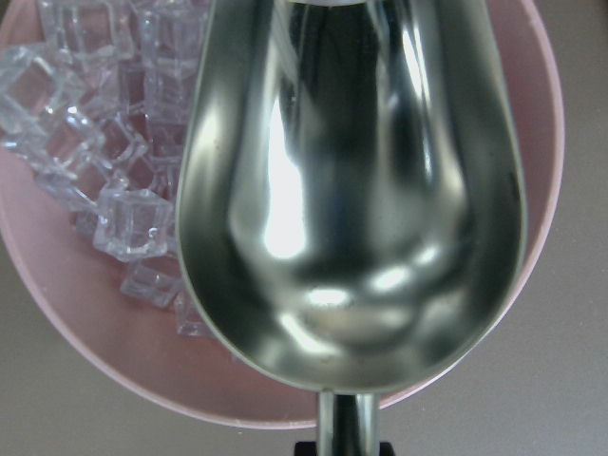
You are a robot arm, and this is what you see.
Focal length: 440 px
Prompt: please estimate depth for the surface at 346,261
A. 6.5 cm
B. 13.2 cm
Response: B. 13.2 cm

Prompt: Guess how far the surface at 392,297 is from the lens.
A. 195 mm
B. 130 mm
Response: B. 130 mm

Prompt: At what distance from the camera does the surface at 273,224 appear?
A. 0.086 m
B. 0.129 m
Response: B. 0.129 m

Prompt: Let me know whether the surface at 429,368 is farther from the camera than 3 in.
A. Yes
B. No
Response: A. Yes

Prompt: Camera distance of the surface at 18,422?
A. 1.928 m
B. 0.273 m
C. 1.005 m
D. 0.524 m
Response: B. 0.273 m

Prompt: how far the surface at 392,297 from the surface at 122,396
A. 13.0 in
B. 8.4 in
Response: B. 8.4 in

